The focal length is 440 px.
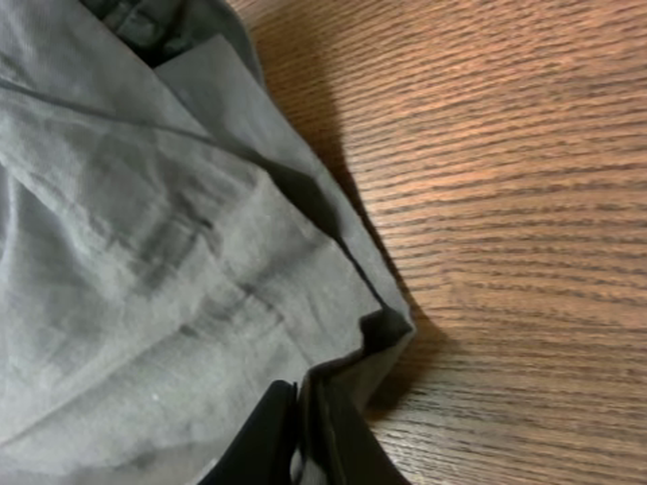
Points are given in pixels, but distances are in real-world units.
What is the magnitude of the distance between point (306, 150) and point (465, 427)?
3.31 inches

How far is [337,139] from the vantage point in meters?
0.123

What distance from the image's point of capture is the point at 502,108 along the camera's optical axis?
101mm

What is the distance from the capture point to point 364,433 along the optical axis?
68 millimetres

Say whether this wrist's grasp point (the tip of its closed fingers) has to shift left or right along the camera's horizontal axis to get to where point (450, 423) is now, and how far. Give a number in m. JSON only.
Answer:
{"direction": "right", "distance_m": 0.037}

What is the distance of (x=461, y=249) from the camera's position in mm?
108

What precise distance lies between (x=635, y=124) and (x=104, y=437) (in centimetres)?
19.0

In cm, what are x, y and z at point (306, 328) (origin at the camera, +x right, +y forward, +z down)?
(-0.5, 12.5, 2.4)

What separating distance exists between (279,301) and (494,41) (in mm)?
86

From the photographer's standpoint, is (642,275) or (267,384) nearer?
(642,275)

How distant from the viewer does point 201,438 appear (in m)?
0.146

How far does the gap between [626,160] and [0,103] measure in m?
0.184

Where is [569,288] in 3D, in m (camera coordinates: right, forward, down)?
(0.054, 0.097, 0.010)

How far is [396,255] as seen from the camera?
0.383ft

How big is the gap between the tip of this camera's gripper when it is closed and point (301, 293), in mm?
36

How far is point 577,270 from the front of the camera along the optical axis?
0.096 meters

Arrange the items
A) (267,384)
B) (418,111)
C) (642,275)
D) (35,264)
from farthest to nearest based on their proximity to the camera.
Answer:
(35,264)
(267,384)
(418,111)
(642,275)

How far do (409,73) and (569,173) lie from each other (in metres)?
0.045

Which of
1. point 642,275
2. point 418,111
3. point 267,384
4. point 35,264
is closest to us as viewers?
point 642,275

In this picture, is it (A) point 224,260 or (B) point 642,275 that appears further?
(A) point 224,260

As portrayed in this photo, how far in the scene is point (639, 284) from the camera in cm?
9.1

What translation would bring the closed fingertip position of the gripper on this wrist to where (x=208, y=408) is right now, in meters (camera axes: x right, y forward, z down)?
(-0.034, 0.047, 0.020)

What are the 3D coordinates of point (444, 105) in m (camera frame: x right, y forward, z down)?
(0.029, 0.108, -0.033)

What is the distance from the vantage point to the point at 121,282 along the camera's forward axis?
0.146 metres

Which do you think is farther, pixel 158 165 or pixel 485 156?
pixel 158 165

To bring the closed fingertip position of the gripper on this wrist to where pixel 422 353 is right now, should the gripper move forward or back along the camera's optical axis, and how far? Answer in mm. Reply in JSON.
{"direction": "forward", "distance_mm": 21}

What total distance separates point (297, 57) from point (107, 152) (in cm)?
6.9
